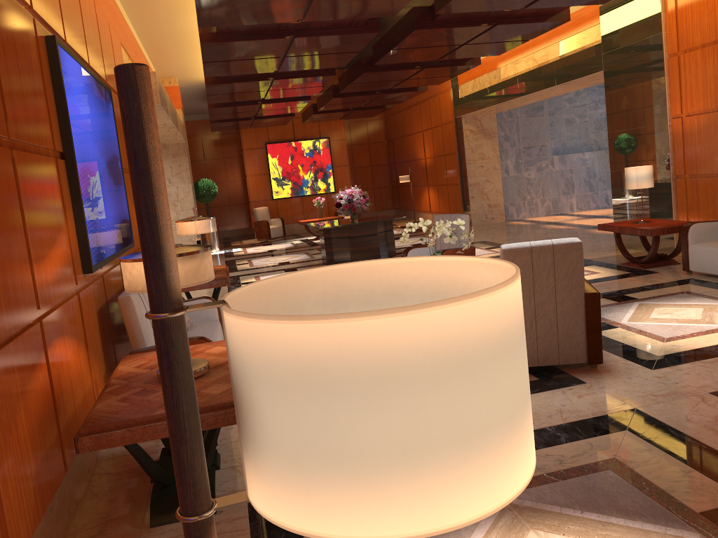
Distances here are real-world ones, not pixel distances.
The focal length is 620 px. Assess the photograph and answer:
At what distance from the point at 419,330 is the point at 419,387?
5 centimetres

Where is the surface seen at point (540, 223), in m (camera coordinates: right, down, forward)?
(4.20, -0.47, 14.40)

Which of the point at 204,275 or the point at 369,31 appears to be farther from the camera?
the point at 369,31

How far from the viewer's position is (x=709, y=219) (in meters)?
7.93

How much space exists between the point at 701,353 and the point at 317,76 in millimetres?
7641

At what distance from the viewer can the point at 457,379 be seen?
0.51 metres

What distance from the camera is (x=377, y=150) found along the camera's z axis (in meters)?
22.0

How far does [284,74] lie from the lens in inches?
406

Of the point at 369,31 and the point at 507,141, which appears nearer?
the point at 369,31

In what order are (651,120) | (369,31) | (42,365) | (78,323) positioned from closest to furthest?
(42,365)
(78,323)
(369,31)
(651,120)

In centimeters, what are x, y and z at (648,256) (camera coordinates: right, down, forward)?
(360, 16, 772)

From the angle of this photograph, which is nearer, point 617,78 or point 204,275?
point 204,275

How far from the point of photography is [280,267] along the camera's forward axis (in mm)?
11766

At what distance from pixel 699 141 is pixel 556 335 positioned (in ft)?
16.4

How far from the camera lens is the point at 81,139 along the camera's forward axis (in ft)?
13.5

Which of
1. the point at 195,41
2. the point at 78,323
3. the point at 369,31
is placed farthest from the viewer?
the point at 195,41

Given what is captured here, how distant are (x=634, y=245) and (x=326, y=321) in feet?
32.2

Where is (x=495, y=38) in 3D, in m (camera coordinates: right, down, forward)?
(1.95, -2.94, 8.90)

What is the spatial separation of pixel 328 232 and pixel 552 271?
726cm

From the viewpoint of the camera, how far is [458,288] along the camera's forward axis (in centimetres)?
74

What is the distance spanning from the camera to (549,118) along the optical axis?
53.4ft

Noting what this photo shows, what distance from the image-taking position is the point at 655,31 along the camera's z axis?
8349mm

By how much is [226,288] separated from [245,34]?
4.24m
